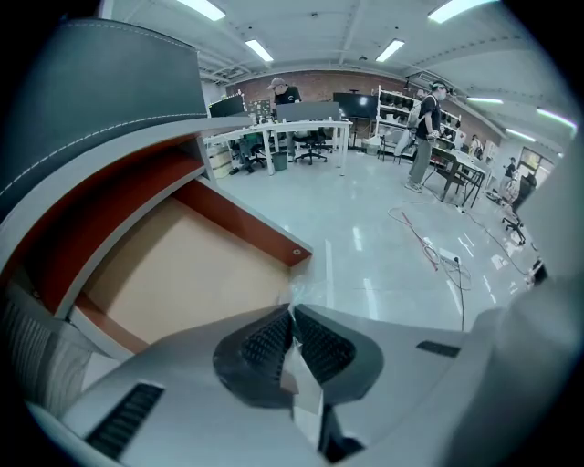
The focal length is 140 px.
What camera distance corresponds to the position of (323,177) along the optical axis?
2026 millimetres

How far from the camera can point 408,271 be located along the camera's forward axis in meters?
0.740

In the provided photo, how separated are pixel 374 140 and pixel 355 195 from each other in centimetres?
319.3

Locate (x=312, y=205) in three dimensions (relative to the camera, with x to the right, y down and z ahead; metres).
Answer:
(0.217, -0.304, 1.422)

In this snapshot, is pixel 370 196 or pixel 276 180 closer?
pixel 370 196

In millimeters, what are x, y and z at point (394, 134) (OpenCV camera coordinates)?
(2349, -2293, 2288)

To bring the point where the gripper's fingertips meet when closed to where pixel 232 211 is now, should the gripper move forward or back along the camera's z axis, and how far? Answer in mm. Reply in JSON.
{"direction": "forward", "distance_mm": 44}

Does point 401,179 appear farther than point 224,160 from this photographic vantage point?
No

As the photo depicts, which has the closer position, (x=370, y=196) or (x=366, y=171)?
(x=370, y=196)

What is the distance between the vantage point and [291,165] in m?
2.641

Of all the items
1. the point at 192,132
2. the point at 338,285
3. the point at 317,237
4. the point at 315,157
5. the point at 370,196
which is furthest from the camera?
the point at 315,157

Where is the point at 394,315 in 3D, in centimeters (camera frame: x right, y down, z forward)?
(54.5, 43.0, 56.7)

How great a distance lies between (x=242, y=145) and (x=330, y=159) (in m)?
1.984

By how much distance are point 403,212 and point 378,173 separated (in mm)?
1294

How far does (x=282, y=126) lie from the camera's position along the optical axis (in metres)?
1.631

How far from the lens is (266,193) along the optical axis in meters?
1.719

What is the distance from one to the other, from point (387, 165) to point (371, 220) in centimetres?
245.8

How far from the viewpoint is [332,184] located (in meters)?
1.803

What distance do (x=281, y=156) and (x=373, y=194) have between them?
5.404ft

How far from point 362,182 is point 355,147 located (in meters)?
3.197

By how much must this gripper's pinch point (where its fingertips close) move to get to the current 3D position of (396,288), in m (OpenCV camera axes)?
(0.616, 0.272, 0.564)

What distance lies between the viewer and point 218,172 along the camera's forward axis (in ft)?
7.856

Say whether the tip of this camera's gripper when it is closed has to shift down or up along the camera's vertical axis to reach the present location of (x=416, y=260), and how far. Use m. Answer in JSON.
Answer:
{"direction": "down", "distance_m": 0.136}

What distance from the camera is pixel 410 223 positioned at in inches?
42.49

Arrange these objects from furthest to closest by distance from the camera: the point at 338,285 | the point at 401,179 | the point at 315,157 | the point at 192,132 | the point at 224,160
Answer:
1. the point at 315,157
2. the point at 224,160
3. the point at 401,179
4. the point at 338,285
5. the point at 192,132

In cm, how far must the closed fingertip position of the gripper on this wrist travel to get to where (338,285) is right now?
73.6

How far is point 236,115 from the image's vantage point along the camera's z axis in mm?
1589
